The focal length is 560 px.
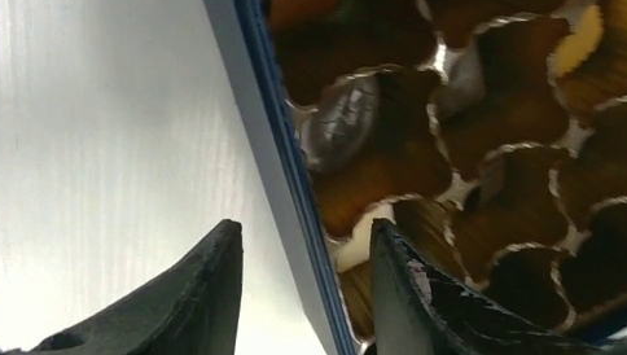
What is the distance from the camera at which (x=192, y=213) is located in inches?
7.71

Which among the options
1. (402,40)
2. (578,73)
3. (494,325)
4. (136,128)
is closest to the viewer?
(494,325)

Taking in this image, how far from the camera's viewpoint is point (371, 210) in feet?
0.57

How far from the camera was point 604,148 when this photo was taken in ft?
0.70

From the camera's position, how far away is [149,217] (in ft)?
0.62

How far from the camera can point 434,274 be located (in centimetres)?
10.5

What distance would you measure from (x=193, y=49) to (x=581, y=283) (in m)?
0.17

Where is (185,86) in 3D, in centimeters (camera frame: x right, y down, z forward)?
(-4.0, -2.9, 17.4)

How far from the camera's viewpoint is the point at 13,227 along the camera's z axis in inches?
6.91

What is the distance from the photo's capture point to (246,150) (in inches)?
7.56

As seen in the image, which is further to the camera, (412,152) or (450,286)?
(412,152)

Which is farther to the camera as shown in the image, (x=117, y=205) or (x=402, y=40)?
(x=117, y=205)

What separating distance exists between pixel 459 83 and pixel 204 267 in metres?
0.11

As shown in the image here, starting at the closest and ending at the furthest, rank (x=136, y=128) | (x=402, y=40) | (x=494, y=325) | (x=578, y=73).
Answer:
(x=494, y=325) → (x=402, y=40) → (x=136, y=128) → (x=578, y=73)

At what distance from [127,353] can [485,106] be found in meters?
0.15

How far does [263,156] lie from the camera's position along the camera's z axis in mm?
168

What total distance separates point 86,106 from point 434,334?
0.13m

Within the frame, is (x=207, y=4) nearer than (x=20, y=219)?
Yes

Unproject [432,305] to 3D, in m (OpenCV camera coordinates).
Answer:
(0.019, 0.020, 0.089)

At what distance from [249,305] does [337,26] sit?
120 millimetres

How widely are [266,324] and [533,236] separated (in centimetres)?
11.1

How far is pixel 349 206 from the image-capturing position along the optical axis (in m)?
0.17

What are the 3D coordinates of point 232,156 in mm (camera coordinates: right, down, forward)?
(-28, -7, 191)
